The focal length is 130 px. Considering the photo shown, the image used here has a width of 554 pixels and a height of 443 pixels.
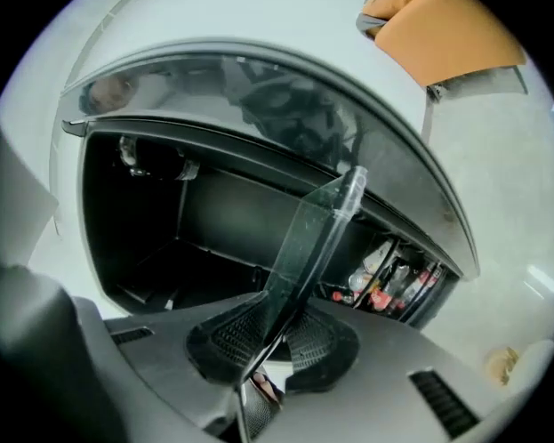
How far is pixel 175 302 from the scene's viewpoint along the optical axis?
0.235 metres

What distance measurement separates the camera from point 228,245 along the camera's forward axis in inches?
17.96

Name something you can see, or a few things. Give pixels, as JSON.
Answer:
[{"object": "clear shelf", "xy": [317, 234]}]

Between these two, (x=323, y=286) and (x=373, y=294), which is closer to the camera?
(x=373, y=294)

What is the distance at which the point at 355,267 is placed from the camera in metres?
0.503

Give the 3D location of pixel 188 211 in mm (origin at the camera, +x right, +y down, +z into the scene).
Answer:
(-302, -36, 415)

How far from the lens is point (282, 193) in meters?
0.426

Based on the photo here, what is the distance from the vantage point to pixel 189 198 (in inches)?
15.95

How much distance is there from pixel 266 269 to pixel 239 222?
0.662 feet

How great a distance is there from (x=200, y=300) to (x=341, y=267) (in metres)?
0.499

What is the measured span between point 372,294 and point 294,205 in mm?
392

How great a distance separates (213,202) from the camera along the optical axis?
0.417m

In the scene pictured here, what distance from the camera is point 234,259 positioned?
469 mm

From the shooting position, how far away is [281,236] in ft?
1.502

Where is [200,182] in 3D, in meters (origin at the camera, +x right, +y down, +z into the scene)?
(-0.249, -0.127, 0.397)

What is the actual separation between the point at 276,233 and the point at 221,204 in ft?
0.676
